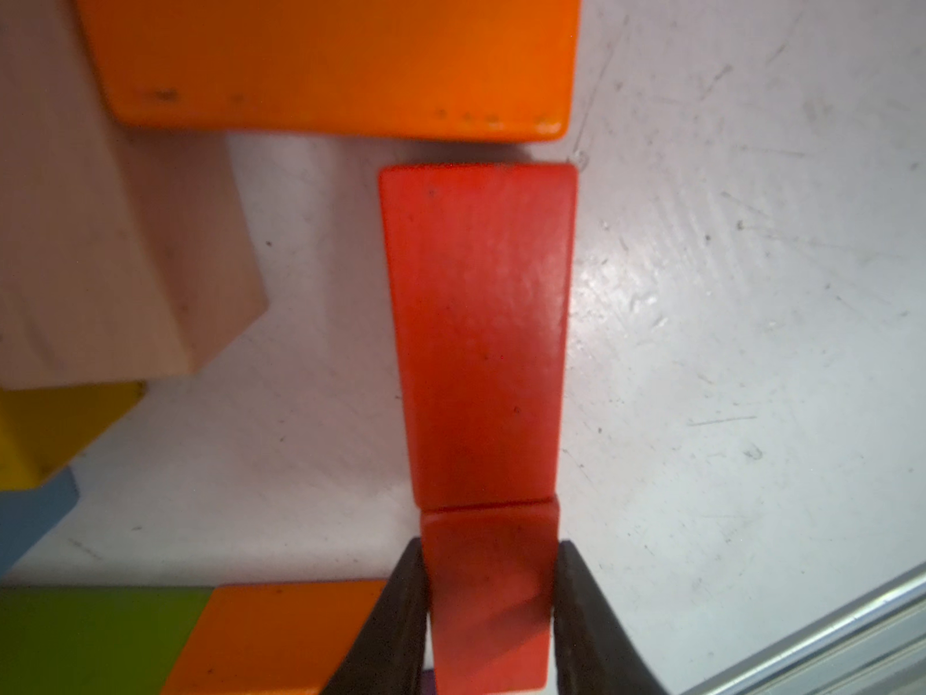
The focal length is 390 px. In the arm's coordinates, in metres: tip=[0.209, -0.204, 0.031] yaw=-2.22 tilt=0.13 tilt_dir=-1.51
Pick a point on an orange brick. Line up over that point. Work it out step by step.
Orange brick: pixel (274, 635)
Where the gripper would land: (487, 561)
Gap right in the image ≈ -0.059 m
Gap up in the image ≈ -0.031 m
Image right, in the arm's axes = (cos(yaw), sin(yaw)) = (cos(-2.22), sin(-2.22)) = (-0.605, -0.797)
Image up, in the arm's axes = (-sin(yaw), cos(yaw)) = (0.797, -0.605)
Move = gap right × image right + gap up × image up = -0.059 × (-0.605, -0.797) + (-0.031) × (0.797, -0.605) = (0.011, 0.066) m
Goal = tip + move = (0.209, -0.204) + (0.011, 0.066) = (0.220, -0.138) m
Length of the move = √(0.011² + 0.066²) = 0.067 m
Already lined up (within 0.02 m)? 0.067 ≥ 0.02, so no
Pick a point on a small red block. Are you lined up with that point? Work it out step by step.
Small red block: pixel (478, 223)
Where the gripper would land: (487, 561)
Gap right in the image ≈ -0.001 m
Gap up in the image ≈ 0.076 m
Image right, in the arm's axes = (cos(yaw), sin(yaw)) = (cos(-2.22), sin(-2.22)) = (-0.605, -0.797)
Image up, in the arm's axes = (-sin(yaw), cos(yaw)) = (0.797, -0.605)
Move = gap right × image right + gap up × image up = -0.001 × (-0.605, -0.797) + 0.076 × (0.797, -0.605) = (0.061, -0.045) m
Goal = tip + move = (0.209, -0.204) + (0.061, -0.045) = (0.270, -0.249) m
Length of the move = √(0.061² + (-0.045)²) = 0.076 m
Lined up (within 0.02 m)? 0.076 ≥ 0.02, so no
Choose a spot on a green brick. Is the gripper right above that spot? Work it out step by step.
Green brick: pixel (35, 640)
Where the gripper would land: (487, 561)
Gap right in the image ≈ -0.118 m
Gap up in the image ≈ -0.024 m
Image right, in the arm's axes = (cos(yaw), sin(yaw)) = (cos(-2.22), sin(-2.22)) = (-0.605, -0.797)
Image up, in the arm's axes = (-sin(yaw), cos(yaw)) = (0.797, -0.605)
Move = gap right × image right + gap up × image up = -0.118 × (-0.605, -0.797) + (-0.024) × (0.797, -0.605) = (0.052, 0.109) m
Goal = tip + move = (0.209, -0.204) + (0.052, 0.109) = (0.261, -0.095) m
Length of the move = √(0.052² + 0.109²) = 0.121 m
Lined up (within 0.02 m)? 0.121 ≥ 0.02, so no
